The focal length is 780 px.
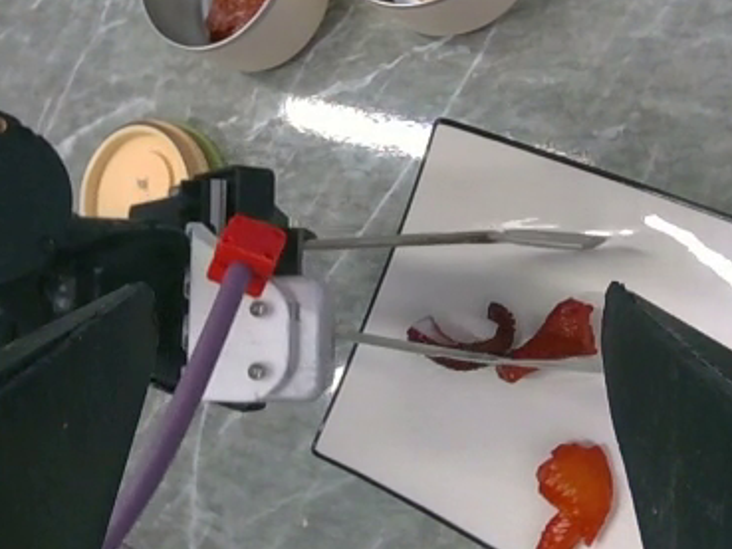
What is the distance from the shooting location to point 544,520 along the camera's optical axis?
424mm

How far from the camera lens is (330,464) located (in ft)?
1.65

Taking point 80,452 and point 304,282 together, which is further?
point 304,282

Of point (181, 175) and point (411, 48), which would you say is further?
point (181, 175)

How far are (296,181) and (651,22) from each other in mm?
242

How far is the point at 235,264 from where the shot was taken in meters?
0.25

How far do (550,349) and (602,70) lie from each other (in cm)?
16.0

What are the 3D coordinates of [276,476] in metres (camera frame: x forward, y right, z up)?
(0.521, -0.057, -0.130)

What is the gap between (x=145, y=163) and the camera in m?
0.54

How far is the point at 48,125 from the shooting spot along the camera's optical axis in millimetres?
631

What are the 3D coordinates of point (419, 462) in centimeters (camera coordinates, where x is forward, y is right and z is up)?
(45.5, 3.1, -10.7)

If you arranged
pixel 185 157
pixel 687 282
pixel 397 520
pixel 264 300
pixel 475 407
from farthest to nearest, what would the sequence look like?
pixel 185 157 → pixel 397 520 → pixel 475 407 → pixel 687 282 → pixel 264 300

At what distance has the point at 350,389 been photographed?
0.47 m

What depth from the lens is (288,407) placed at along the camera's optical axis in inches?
20.43

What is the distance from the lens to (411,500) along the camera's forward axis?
45.6 cm

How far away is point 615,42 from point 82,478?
0.39m

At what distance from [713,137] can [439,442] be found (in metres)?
0.23

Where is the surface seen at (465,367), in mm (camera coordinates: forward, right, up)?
(445, 56, -52)

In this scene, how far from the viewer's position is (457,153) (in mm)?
443

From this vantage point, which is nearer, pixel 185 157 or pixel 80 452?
pixel 80 452

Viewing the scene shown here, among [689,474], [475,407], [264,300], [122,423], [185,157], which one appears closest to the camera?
[689,474]

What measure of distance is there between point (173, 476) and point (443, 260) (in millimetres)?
255

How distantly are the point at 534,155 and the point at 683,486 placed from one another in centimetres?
33.8
